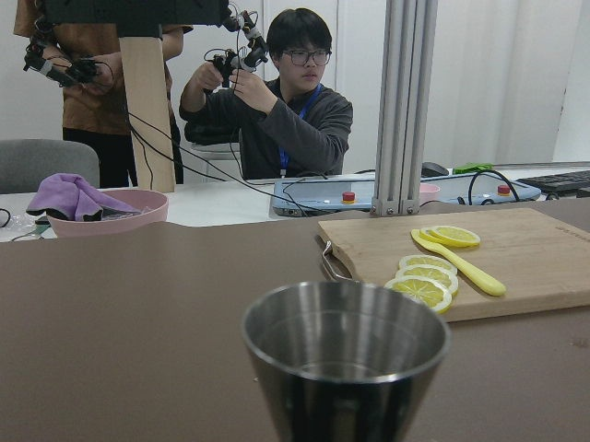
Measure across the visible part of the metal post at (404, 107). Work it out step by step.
Actual size ≈ 6.4 cm
Edge pixels: (381, 105), (426, 109)
Size in pixels = √((426 - 381)² + (109 - 105)²) = 45 px
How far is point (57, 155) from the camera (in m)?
1.21
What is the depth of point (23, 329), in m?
0.37
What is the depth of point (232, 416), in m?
0.28
